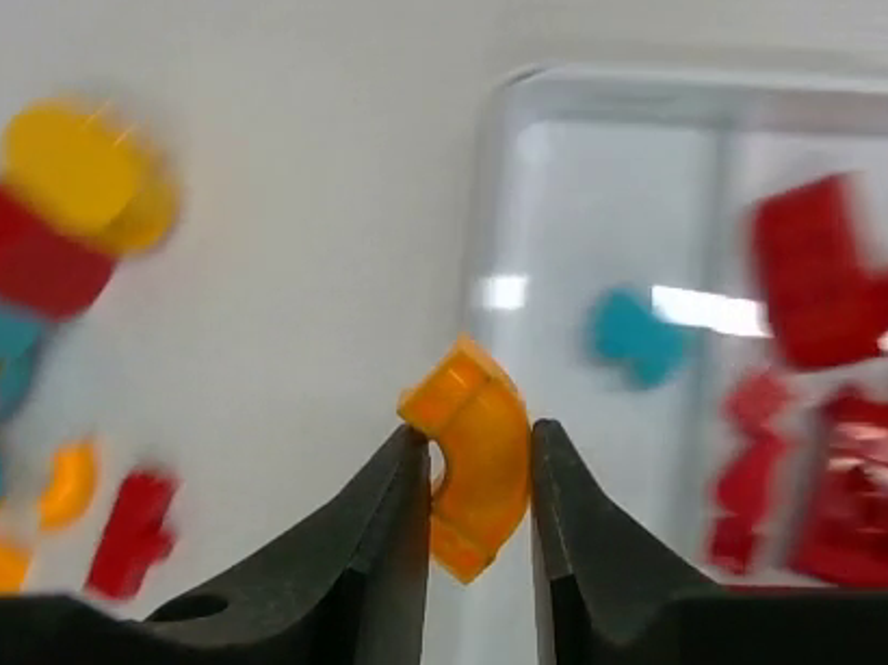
Q: Camera-to-small teal lego at (x=631, y=334) range? Don't use digits.
A: twenty-eight centimetres
Q: width check, the small teal lego at (x=631, y=334) vs 4.6 centimetres: is it wider
Return a boolean.
A: false
Q: What is the real-world size of the small teal lego at (x=631, y=334) at its longest? Don't use digits.
A: three centimetres
Q: What's the depth to the white tray at (x=622, y=172)? Don't use digits.
A: thirty-one centimetres
Q: What's the depth to the red studded block at (x=11, y=252)? Don't use digits.
A: thirty-one centimetres
